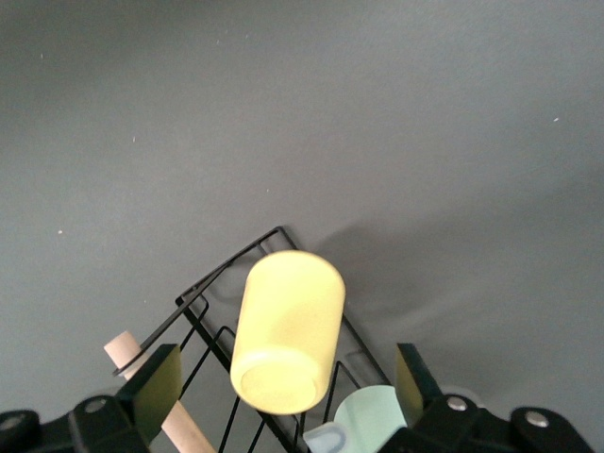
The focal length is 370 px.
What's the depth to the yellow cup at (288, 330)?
20.9 centimetres

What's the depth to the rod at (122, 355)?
20.9 centimetres

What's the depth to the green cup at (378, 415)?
26.5 centimetres

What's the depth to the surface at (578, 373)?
34.7 centimetres

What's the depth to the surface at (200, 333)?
37.6 centimetres

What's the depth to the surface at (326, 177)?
33.5 centimetres

